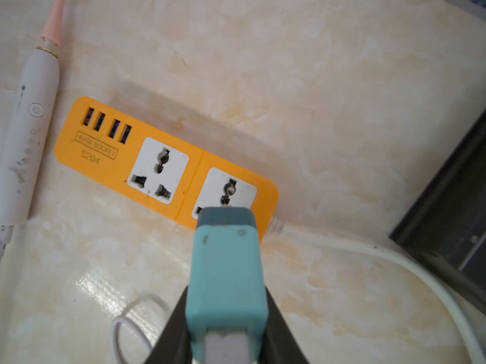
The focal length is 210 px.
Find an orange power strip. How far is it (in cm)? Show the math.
Pixel: (106, 152)
Opposite edges: (62, 128), (269, 222)
Apparent span = √((269 - 62)² + (222 - 128)²) = 227 px
Physical span ≈ 15.5 cm
Distance from the camera = focal length × physical span / apparent span = 210 × 15.5 / 227 = 14.3 cm
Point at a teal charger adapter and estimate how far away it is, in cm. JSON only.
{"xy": [226, 270], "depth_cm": 7.2}
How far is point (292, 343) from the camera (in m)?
0.065
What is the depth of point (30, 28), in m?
0.188
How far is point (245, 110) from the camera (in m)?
0.167
